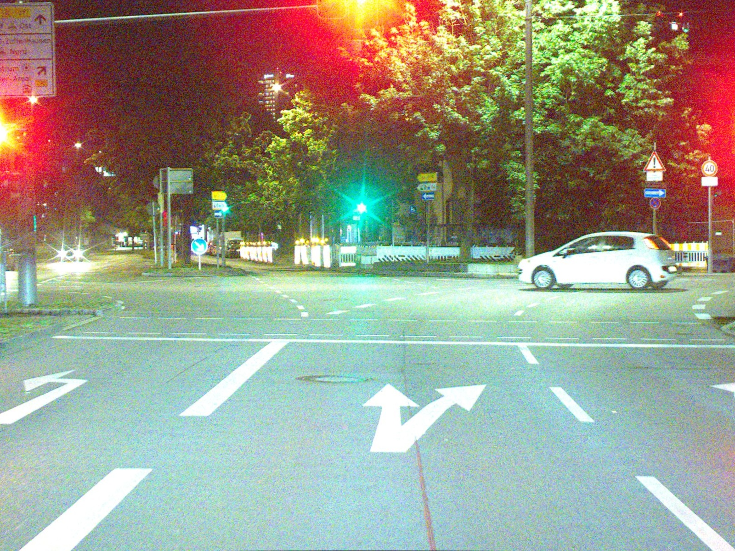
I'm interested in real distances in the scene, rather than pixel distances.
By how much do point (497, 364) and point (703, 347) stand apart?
13.8ft

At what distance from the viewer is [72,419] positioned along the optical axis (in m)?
13.1

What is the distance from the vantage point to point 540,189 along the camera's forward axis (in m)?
55.5

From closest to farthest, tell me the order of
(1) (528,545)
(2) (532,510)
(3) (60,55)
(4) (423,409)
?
(1) (528,545) → (2) (532,510) → (4) (423,409) → (3) (60,55)

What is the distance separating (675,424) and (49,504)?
613 cm

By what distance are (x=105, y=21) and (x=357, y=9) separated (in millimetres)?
4827

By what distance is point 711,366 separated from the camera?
18.8 meters

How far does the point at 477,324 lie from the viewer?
89.6 feet

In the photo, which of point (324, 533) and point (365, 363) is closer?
point (324, 533)

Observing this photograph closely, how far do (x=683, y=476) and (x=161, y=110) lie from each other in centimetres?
6701

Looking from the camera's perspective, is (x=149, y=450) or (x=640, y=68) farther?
(x=640, y=68)

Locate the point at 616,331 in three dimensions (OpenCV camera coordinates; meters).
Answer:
(4.04, 0.90, 25.59)

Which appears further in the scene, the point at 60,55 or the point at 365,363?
the point at 60,55

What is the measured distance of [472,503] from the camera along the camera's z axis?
9.30 m

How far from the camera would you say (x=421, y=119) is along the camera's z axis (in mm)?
61617

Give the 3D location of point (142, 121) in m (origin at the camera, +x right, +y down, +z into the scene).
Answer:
(-11.24, -7.65, 78.52)

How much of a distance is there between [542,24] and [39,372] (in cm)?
4023

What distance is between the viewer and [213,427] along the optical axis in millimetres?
12677

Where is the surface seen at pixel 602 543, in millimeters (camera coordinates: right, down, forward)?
(1221, 1383, 8181)

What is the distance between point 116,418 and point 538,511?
524cm

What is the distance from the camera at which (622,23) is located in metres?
59.1

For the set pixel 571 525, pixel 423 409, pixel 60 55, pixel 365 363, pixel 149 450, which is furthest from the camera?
pixel 60 55

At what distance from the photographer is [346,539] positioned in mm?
8113
